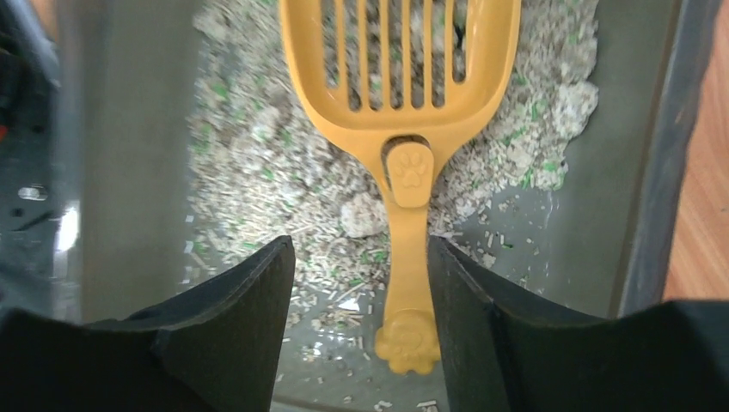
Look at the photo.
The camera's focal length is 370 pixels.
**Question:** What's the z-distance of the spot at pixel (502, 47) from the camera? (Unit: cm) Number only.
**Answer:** 16.8

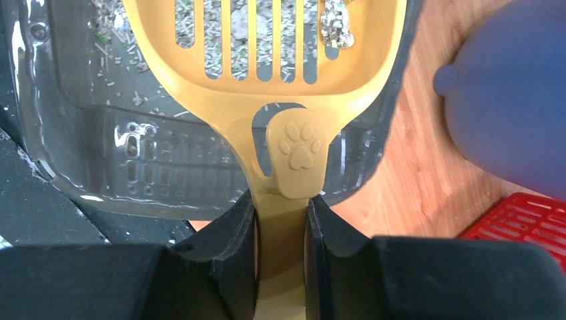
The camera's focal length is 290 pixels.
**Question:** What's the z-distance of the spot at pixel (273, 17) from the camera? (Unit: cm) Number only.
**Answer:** 12.2

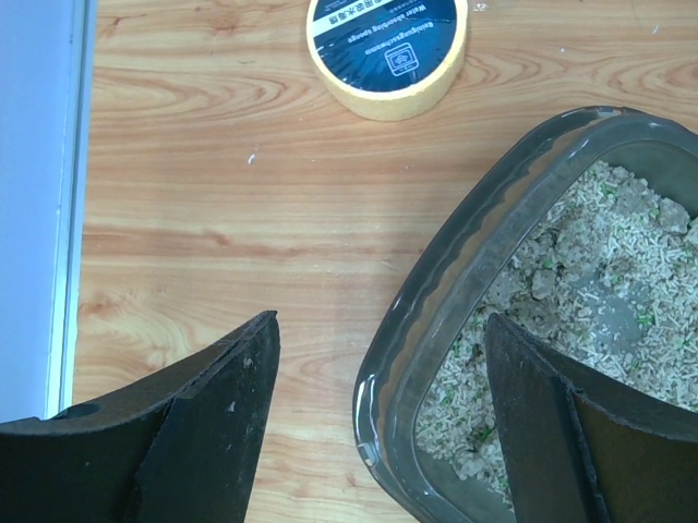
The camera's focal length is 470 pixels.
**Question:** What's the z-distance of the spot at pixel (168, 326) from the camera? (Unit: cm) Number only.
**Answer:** 35.6

